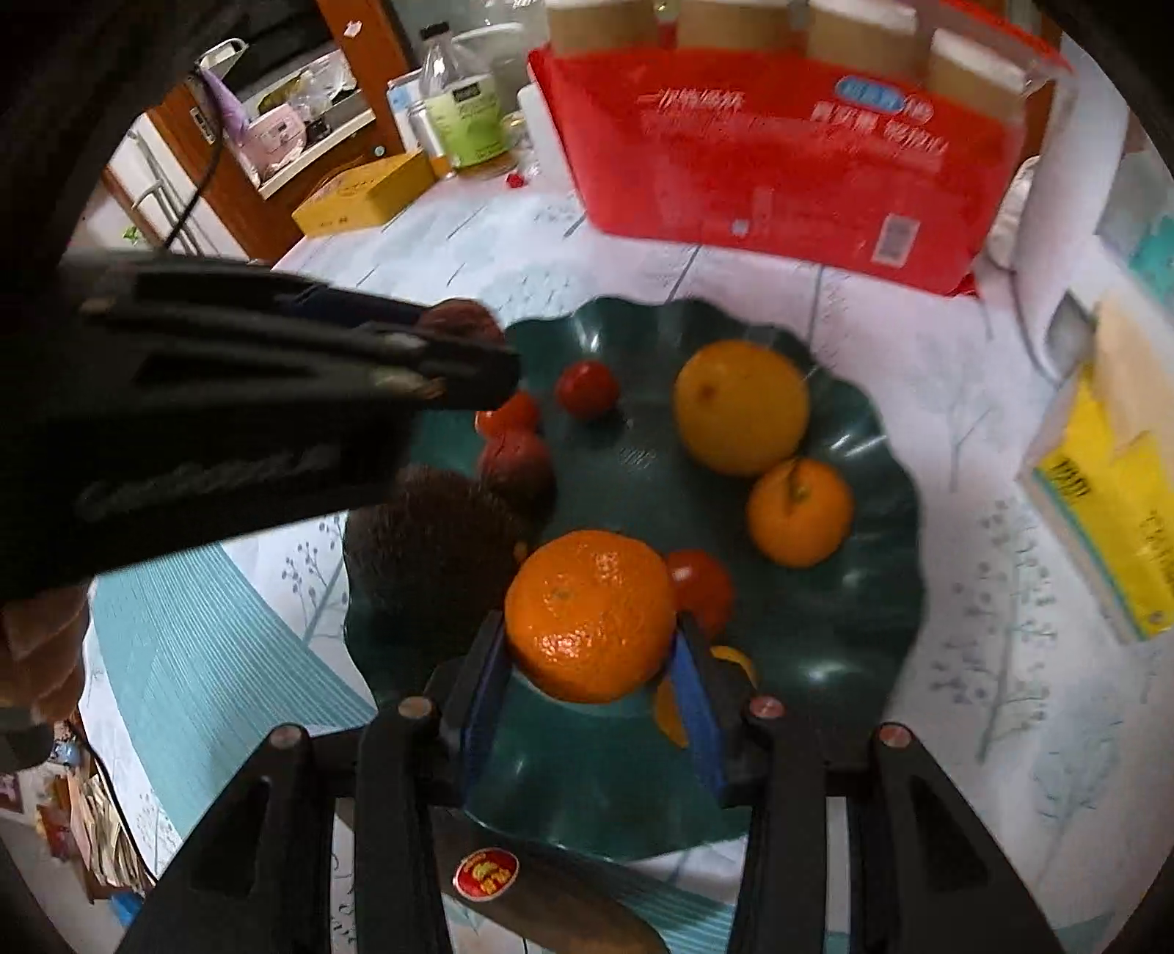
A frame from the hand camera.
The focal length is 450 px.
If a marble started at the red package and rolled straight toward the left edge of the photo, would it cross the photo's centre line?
yes
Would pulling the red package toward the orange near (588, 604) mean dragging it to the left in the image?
yes
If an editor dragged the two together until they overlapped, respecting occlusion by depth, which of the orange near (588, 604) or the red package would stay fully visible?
the orange
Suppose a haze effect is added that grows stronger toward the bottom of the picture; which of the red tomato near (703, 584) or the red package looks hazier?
the red tomato
